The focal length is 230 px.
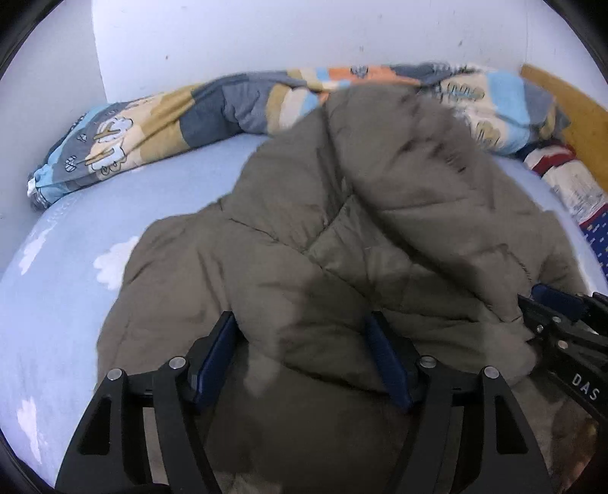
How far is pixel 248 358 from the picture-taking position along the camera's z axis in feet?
0.310

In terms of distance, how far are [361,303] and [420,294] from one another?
0.029 meters

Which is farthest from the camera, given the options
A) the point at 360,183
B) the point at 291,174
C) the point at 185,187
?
the point at 185,187

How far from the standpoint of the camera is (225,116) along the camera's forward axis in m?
0.383

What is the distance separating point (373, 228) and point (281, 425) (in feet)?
0.330

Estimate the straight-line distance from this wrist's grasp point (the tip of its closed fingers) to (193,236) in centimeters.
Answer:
8.8

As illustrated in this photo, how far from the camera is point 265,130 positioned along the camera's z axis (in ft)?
1.343

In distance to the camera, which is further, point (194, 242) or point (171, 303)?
point (194, 242)

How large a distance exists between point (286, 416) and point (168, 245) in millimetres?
133

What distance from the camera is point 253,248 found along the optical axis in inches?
4.58

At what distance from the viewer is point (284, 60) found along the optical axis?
618 mm

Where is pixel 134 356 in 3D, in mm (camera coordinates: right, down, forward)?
(-88, 54, 90)

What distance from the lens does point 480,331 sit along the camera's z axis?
81 millimetres

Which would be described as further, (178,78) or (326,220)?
(178,78)

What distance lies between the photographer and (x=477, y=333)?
8.2cm

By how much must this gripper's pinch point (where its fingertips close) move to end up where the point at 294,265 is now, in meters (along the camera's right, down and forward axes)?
(-0.003, -0.029, -0.024)

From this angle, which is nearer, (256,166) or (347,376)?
(347,376)

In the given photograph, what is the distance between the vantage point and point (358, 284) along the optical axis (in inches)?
4.29

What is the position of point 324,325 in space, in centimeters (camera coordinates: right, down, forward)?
(0.9, 3.0, 9.4)

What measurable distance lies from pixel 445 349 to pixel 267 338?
8.2 cm

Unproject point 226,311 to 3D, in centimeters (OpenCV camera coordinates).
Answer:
(-3.7, 2.8, 10.6)

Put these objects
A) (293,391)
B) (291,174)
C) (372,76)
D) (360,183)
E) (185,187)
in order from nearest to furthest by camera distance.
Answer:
(293,391)
(360,183)
(291,174)
(185,187)
(372,76)

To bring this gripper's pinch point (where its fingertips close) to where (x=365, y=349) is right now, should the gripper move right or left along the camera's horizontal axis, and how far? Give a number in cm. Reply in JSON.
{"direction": "right", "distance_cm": 2.8}

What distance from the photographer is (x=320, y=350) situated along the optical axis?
0.289ft

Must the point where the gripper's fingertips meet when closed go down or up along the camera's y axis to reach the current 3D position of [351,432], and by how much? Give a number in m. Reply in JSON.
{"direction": "down", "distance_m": 0.034}

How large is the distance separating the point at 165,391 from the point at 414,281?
11.2 cm

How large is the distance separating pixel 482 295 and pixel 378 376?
61mm
